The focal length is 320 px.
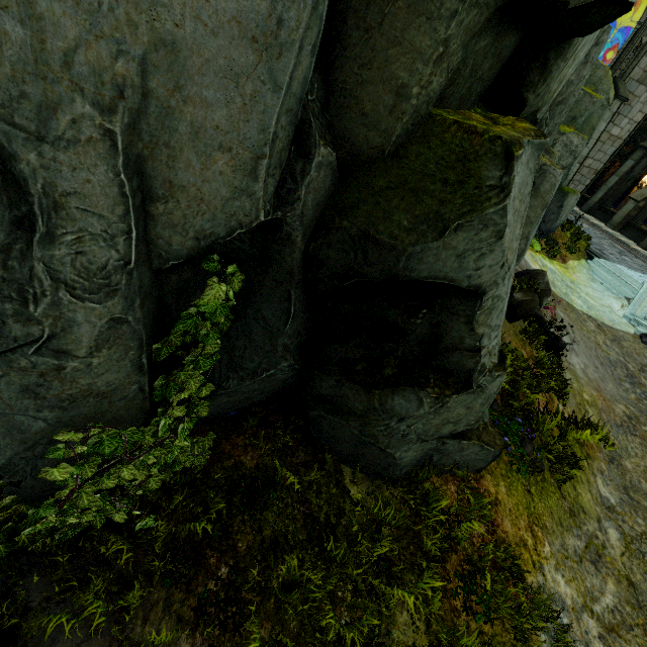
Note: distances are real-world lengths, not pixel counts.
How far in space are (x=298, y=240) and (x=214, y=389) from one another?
2.04 meters

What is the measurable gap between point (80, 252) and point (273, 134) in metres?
1.46

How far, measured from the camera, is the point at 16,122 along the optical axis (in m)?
1.57

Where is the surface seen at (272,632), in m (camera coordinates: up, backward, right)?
(-3.38, -3.54, -0.56)

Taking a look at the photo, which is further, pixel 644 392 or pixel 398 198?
pixel 644 392

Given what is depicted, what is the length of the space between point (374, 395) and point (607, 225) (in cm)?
2633

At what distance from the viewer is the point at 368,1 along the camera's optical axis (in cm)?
234

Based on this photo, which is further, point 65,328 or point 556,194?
point 556,194

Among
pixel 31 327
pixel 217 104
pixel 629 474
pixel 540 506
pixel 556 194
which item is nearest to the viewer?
pixel 217 104

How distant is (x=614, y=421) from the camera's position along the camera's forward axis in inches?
335

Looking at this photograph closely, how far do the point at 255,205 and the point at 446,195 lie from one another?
164 centimetres

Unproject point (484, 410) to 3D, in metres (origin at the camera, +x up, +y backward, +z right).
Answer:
(-1.16, -4.31, 2.15)

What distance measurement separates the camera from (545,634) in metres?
4.31

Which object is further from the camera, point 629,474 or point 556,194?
point 556,194

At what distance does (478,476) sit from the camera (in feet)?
17.3

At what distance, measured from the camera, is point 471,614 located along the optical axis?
159 inches

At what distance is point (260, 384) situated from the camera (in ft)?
13.6

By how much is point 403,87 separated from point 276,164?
4.18 ft

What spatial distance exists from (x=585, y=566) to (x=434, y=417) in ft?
14.5

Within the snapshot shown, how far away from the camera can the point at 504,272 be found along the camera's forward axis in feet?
11.4

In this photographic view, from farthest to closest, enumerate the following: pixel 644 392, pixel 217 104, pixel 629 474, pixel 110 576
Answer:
pixel 644 392 → pixel 629 474 → pixel 110 576 → pixel 217 104

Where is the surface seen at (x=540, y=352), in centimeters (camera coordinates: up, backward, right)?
(-70, -783, 525)

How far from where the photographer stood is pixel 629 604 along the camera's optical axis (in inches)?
210
